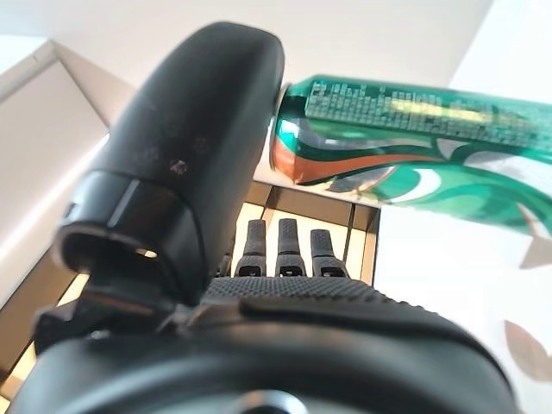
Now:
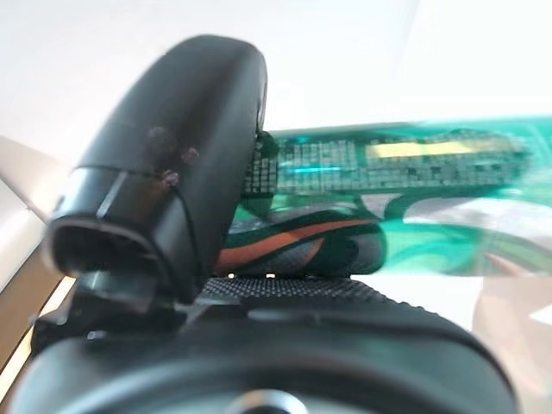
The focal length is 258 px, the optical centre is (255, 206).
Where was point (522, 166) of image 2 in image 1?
out of view
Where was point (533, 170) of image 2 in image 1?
out of view
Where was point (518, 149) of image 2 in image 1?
out of view
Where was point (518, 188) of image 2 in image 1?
out of view
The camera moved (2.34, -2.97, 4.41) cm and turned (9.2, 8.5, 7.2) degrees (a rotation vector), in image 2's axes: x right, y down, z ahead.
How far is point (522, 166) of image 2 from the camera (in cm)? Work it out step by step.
Same point in image 1: out of view, so can't triangulate
Depth: about 7.6 cm
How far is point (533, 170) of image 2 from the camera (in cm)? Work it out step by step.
Same point in image 1: out of view, so can't triangulate
Depth: about 7.6 cm
